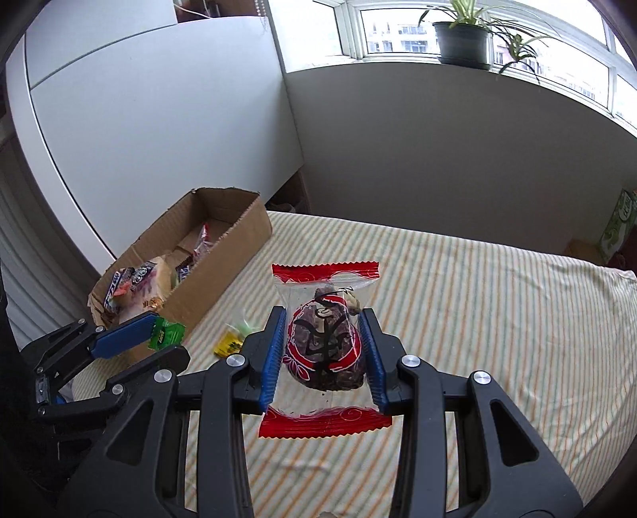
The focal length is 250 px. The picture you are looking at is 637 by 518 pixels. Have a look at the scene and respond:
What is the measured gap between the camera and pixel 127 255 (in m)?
0.282

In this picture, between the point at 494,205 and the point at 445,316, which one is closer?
the point at 445,316

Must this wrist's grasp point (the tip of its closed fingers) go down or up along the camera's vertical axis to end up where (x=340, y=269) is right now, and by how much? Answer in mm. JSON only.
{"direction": "up", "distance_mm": 28}

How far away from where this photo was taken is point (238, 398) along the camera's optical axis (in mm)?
62

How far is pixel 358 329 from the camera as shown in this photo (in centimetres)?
9.7

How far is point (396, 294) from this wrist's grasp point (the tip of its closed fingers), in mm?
128

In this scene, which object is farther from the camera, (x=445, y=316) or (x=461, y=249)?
(x=461, y=249)

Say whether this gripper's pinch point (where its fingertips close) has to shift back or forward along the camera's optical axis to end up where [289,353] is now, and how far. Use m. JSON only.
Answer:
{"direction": "back", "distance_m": 0.036}

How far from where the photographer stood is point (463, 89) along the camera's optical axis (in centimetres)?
41.2

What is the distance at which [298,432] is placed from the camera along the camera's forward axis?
0.077 m

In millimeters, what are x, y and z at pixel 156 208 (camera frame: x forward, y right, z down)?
(365, -292, -76)

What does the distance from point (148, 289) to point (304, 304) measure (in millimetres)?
229

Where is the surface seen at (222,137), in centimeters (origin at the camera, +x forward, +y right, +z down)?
(46.4, -21.2, -24.8)

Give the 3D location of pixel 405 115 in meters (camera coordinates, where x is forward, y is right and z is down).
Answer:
(0.532, 0.220, -0.349)

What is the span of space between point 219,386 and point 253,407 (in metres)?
0.012

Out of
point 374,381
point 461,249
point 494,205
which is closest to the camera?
point 374,381

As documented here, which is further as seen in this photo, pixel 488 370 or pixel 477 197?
pixel 477 197

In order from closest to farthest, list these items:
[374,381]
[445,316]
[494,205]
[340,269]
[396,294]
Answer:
[374,381] < [340,269] < [445,316] < [396,294] < [494,205]

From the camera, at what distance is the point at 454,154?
0.543 metres

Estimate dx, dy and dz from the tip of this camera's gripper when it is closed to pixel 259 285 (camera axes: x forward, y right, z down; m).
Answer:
(0.144, -0.070, 0.003)

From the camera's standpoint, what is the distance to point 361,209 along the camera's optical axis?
2.657 ft

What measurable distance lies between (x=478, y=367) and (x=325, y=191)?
73.8 centimetres

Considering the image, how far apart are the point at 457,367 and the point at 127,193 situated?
1.617 feet

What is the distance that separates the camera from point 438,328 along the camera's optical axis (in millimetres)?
198

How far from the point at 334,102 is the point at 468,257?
1.824ft

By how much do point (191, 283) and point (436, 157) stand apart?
0.634 meters

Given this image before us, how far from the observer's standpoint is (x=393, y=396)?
0.064m
